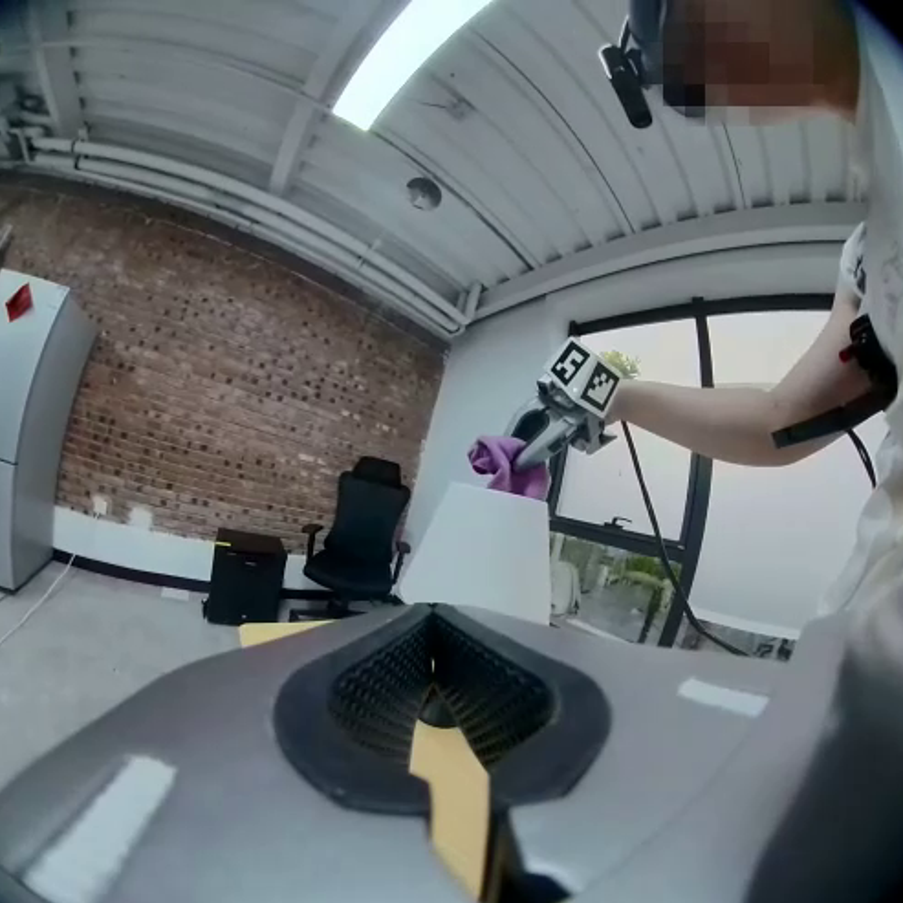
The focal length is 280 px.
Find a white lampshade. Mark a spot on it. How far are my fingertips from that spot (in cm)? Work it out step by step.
Where the fingertips would meet: at (445, 595), depth ≈ 11.0 cm
White lampshade: at (484, 552), depth ≈ 31.4 cm
Ahead = object depth − fingertip depth = 31.4 − 11.0 = 20.4 cm
Right of the fingertips ≈ 6.0 cm
Down from the fingertips ≈ 4.6 cm
Distance = √(ahead² + right² + down²) = √(20.4² + 6.0² + 4.6²) = 21.8 cm
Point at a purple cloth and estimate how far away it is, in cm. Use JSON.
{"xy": [491, 456], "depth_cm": 36.9}
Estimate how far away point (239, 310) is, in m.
1.511
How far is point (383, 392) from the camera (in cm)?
222.8
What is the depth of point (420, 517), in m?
2.326
